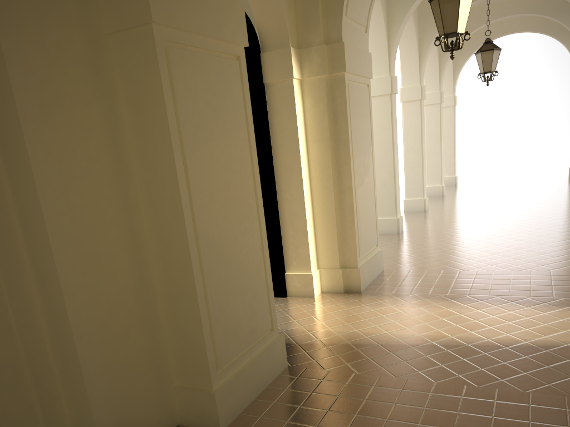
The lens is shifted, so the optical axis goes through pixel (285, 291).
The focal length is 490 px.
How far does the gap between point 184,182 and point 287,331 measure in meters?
3.41

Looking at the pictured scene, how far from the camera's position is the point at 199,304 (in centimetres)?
439

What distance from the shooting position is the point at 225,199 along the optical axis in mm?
4719

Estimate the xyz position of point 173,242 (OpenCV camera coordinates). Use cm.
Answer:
(-98, -43, 430)

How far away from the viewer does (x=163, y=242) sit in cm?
435

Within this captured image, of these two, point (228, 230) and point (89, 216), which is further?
point (228, 230)

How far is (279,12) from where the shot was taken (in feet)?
23.7

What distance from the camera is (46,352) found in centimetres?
386

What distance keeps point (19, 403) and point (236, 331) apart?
2.03 meters

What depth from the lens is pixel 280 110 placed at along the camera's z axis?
25.6 feet

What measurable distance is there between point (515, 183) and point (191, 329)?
2048cm

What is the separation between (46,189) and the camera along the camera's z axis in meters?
3.48

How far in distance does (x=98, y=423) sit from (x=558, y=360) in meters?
4.74

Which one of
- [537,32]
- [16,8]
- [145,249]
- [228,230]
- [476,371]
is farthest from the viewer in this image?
[537,32]

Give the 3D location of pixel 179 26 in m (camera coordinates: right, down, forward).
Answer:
(-0.86, -2.16, 3.98)

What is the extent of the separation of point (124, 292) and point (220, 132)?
68.9 inches

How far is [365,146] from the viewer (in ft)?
28.3

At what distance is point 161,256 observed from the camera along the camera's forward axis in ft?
14.5

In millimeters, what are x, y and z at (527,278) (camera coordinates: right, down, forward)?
(4104, -219, 8252)

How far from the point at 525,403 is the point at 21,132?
15.6ft

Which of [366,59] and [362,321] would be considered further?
[366,59]

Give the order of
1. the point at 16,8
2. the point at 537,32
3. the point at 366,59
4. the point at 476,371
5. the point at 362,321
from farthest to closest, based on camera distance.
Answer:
the point at 537,32 > the point at 366,59 > the point at 362,321 > the point at 476,371 > the point at 16,8

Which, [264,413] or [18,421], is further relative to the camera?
[264,413]
